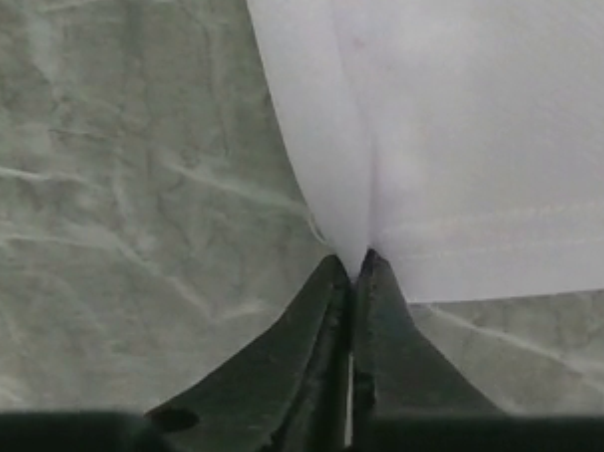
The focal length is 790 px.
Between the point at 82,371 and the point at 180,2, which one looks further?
the point at 82,371

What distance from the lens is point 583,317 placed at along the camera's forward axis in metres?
0.160

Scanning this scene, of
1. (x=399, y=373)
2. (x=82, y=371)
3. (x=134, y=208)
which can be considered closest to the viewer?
(x=399, y=373)

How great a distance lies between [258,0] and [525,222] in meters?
0.065

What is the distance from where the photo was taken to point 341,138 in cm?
14.3

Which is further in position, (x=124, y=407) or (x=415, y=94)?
(x=124, y=407)

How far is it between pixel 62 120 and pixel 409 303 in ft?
0.246

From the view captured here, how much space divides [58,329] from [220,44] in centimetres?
7.3

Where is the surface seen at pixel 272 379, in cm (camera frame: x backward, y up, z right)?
(-8.9, -1.7, -0.3)

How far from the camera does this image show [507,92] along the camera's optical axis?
0.444ft

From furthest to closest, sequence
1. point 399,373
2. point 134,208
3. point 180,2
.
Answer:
point 134,208 → point 180,2 → point 399,373

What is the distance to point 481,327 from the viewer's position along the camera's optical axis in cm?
16.3

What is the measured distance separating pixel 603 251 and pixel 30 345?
12.0 centimetres

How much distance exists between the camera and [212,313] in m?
0.166

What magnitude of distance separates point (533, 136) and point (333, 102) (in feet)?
0.120

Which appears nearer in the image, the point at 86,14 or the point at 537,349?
the point at 86,14

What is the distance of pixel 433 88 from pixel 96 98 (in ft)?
0.197

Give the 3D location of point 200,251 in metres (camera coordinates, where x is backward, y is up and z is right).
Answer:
(-0.158, -0.005, -0.020)

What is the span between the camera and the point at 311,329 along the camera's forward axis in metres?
0.105

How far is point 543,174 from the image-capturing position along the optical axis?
14.2cm

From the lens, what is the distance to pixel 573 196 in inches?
5.67

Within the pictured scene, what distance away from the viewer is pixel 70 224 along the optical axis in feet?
0.515

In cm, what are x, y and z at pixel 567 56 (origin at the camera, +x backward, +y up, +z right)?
(-13.1, 2.9, 4.6)
